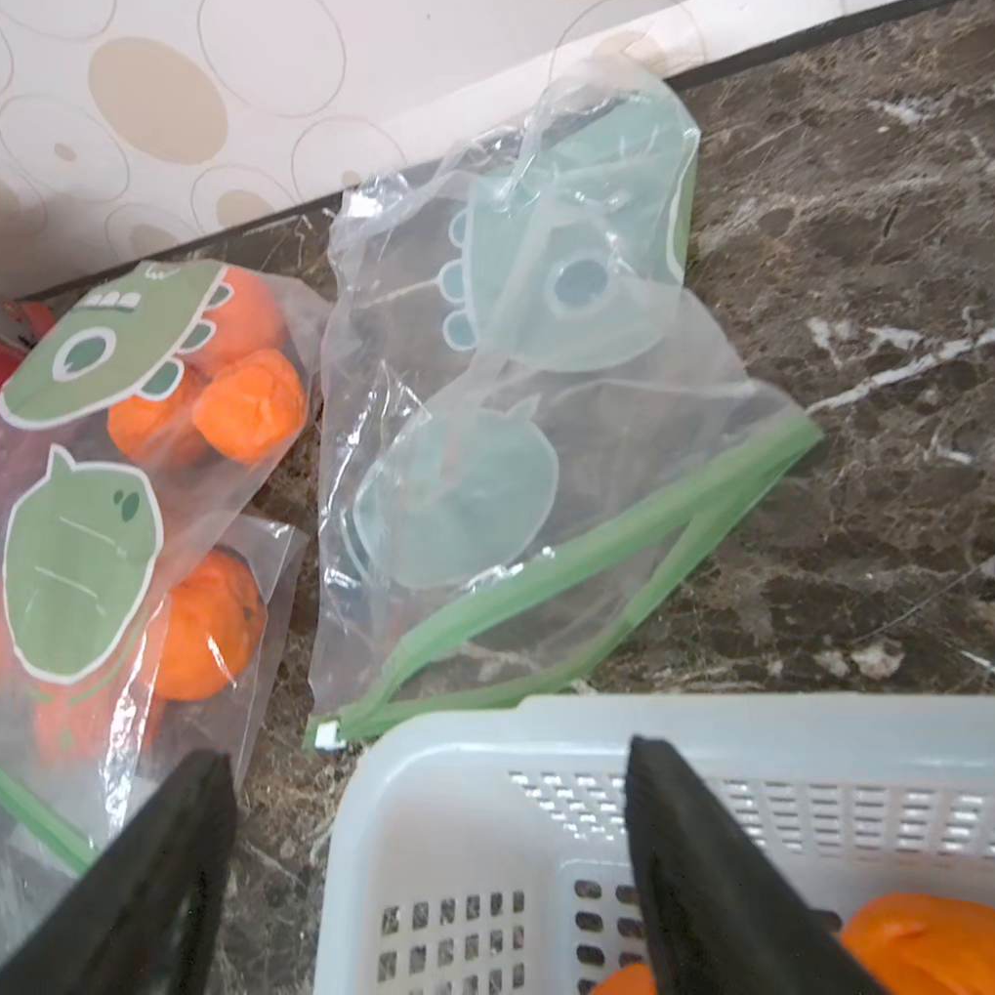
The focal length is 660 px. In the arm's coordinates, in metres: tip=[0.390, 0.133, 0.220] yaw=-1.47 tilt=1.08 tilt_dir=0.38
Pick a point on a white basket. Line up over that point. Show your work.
White basket: at (507, 737)
Going straight down, the gripper lands at: (673, 816)
Gap right in the picture ≈ -0.028 m
Gap up in the picture ≈ 0.017 m
Picture right, in the arm's axes = (cos(yaw), sin(yaw)) = (cos(-1.47), sin(-1.47)) = (0.101, -0.995)
Picture up, in the arm's axes = (-sin(yaw), cos(yaw)) = (0.995, 0.101)
Move = gap right × picture right + gap up × picture up = -0.028 × (0.101, -0.995) + 0.017 × (0.995, 0.101) = (0.014, 0.030) m
Goal = tip + move = (0.390, 0.133) + (0.014, 0.030) = (0.404, 0.163) m
Length of the move = √(0.014² + 0.030²) = 0.033 m
Already lined up (within 0.02 m)? 0.033 ≥ 0.02, so no
